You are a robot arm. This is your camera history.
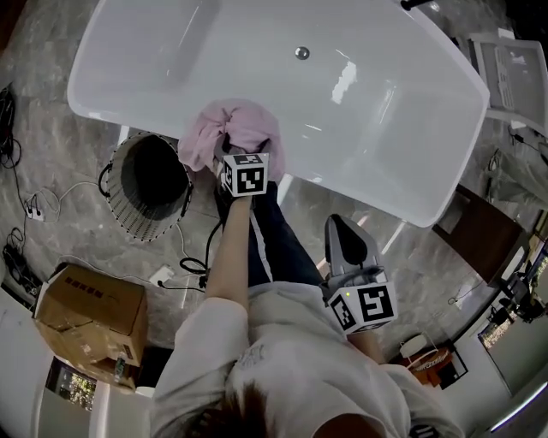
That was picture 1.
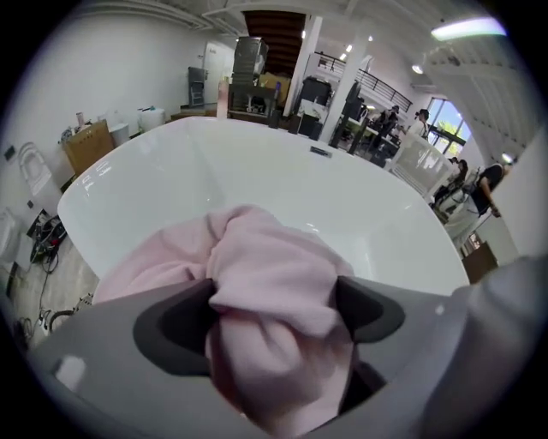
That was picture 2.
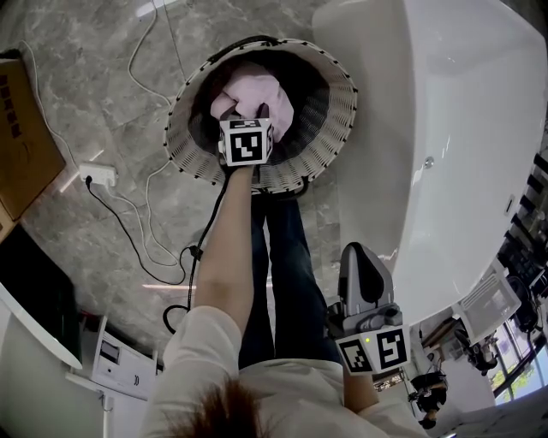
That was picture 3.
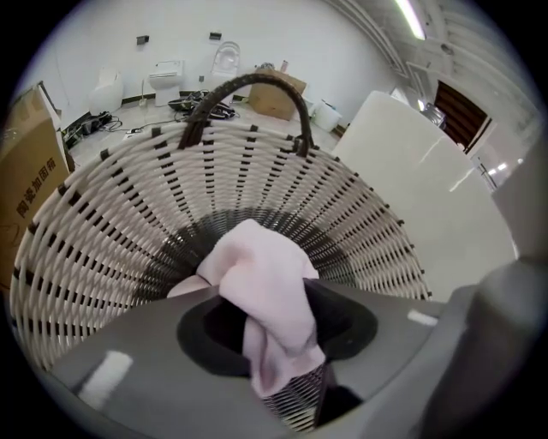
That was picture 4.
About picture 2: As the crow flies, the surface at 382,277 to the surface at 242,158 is 106 cm.
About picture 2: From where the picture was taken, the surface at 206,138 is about 55 cm away.
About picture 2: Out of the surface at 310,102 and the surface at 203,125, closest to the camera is the surface at 203,125.
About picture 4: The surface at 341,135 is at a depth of 257 cm.
